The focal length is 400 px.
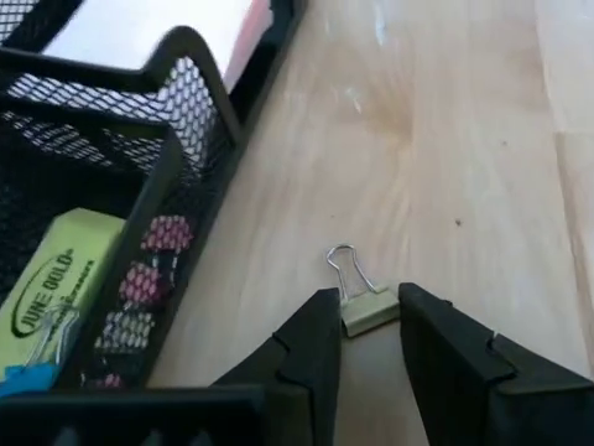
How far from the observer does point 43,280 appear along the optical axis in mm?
113

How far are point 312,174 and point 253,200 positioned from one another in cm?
2.0

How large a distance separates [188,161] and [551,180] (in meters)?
0.108

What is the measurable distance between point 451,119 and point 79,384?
12.7cm

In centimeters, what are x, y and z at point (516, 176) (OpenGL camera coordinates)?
(6.8, 1.4, -11.9)

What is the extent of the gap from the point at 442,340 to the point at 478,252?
46mm

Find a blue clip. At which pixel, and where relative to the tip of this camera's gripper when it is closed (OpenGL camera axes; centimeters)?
[31,369], offset (-8.2, -1.4, 0.9)

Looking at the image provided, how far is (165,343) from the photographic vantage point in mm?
110

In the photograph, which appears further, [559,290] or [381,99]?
[381,99]

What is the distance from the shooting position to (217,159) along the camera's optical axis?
4.79 inches

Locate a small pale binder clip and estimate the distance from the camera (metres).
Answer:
(366,309), 0.104 metres

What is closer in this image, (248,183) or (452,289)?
(452,289)

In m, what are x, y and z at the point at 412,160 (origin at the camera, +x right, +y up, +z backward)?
(0.037, 0.020, -0.125)

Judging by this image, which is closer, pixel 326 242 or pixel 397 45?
pixel 326 242

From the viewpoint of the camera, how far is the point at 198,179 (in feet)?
0.382

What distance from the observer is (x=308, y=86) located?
0.468ft

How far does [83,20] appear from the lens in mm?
161

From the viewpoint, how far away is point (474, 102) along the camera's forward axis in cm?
13.3

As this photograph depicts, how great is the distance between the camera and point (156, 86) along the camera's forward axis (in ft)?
0.302
